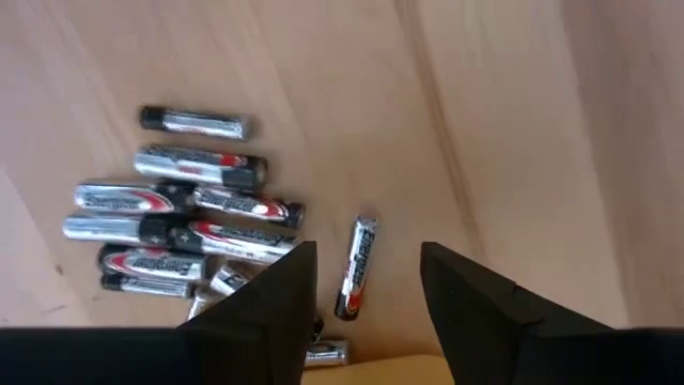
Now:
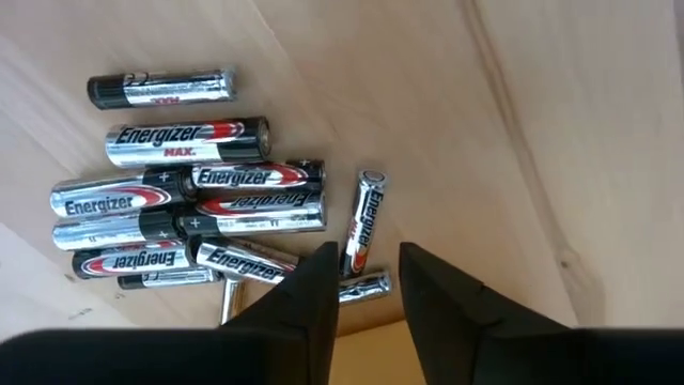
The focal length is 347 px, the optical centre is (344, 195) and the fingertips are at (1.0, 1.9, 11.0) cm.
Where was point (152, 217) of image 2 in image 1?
[151, 223]
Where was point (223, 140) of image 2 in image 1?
[227, 168]
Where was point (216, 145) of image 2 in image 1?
[221, 171]
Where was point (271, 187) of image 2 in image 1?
[256, 217]
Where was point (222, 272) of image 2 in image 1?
[195, 288]
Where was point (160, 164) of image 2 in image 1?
[173, 177]
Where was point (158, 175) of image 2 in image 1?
[168, 187]
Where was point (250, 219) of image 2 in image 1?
[231, 245]
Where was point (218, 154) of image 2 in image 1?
[220, 179]
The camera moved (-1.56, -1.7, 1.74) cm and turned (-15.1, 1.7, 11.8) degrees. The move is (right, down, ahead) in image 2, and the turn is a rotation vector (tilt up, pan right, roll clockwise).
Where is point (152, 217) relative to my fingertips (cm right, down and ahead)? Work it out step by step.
In image 1: (151, 223)
Lens distortion: small
Corrected for the turn = (151, 223) rotated by (15.1, -1.7, -11.8) degrees = (138, 172)
Shift in y = 172 - 217 = -45 px
Pixels from centre = 172 - 195 = -23 px
Depth = (focal length · move down - pixels from centre · move ahead) / shift = (347 · (-1.7) - (-23) · 1.74) / (-45) = (-589.9 - (-40.02)) / (-45) = -549.88 / (-45) = 12.2 cm
Right of the camera = (x - centre x) · depth / focal length = (152 - 344) · 12.2 / 347 = -6.8 cm
Down from the camera = (y - centre y) · depth / focal length = (217 - 195) · 12.2 / 347 = 0.8 cm
Offset = (right, down, depth) - fingertips = (-6.8, 0.8, 12.2) - (1.0, 1.9, 11.0) = (-7.8, -1.1, 1.2) cm
Between the fingers? no
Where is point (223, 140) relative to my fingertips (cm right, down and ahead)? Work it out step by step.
In image 1: (227, 168)
Lens distortion: small
Corrected for the turn = (227, 168) rotated by (15.1, -1.7, -11.8) degrees = (196, 100)
Shift in y = 100 - 140 = -40 px
Pixels from centre = 100 - 195 = -95 px
Depth = (focal length · move down - pixels from centre · move ahead) / shift = (347 · (-1.7) - (-95) · 1.74) / (-40) = (-589.9 - (-165.3)) / (-40) = -424.6 / (-40) = 10.6 cm
Right of the camera = (x - centre x) · depth / focal length = (223 - 344) · 10.6 / 347 = -3.7 cm
Down from the camera = (y - centre y) · depth / focal length = (140 - 195) · 10.6 / 347 = -1.7 cm
Offset = (right, down, depth) - fingertips = (-3.7, -1.7, 10.6) - (1.0, 1.9, 11.0) = (-4.7, -3.6, -0.4) cm
Between the fingers? no
